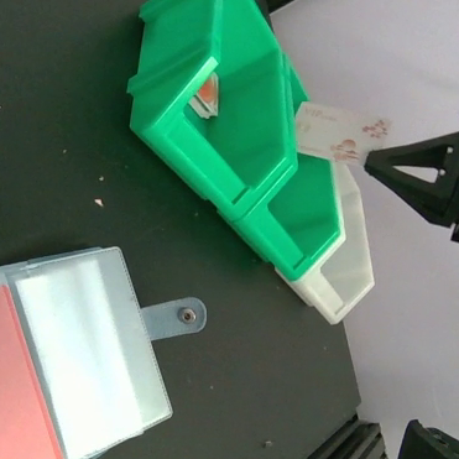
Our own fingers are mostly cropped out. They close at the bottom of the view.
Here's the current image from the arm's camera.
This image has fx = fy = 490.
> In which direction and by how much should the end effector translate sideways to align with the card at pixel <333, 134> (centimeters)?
14.1 centimeters right.
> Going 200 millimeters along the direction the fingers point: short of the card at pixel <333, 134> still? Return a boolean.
True
